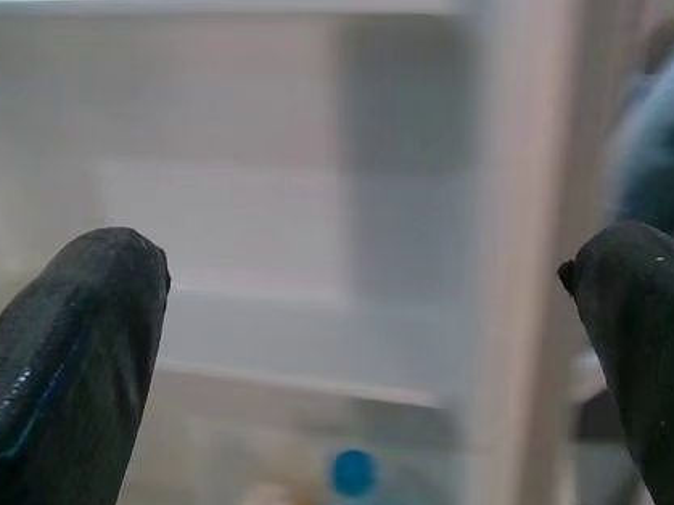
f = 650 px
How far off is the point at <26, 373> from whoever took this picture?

Approximately 6.2 cm

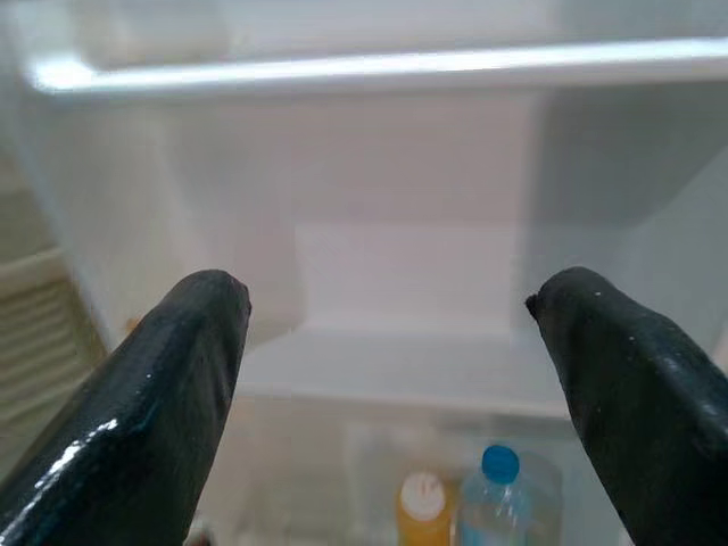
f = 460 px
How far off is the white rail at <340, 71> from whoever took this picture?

Approximately 19.4 cm

